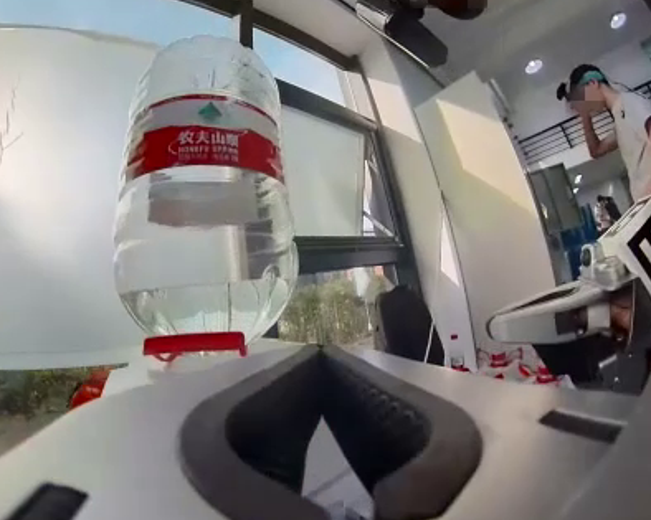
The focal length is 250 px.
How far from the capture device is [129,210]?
21.5 cm

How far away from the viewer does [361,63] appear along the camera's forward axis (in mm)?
1492

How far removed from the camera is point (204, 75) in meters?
0.237

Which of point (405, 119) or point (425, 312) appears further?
point (405, 119)

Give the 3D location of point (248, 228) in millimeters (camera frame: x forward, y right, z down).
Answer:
(240, -77, -30)

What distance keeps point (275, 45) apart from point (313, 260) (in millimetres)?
1312

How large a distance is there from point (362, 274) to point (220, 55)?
1183 mm

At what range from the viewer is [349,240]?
3.588 ft

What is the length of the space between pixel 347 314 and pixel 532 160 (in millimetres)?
5885

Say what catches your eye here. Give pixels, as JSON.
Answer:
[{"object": "inverted water jug", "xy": [200, 202]}]

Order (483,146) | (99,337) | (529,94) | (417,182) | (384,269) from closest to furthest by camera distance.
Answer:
(99,337) < (483,146) < (417,182) < (384,269) < (529,94)

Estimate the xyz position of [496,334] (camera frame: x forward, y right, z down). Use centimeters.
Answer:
(19.4, 14.7, 6.8)

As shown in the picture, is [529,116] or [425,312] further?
[529,116]

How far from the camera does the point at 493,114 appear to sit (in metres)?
0.923

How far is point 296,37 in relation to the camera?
1222mm

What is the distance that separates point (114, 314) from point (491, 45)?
322.9 cm

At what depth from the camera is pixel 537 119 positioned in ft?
12.157

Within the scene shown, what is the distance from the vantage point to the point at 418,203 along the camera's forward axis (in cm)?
130.1
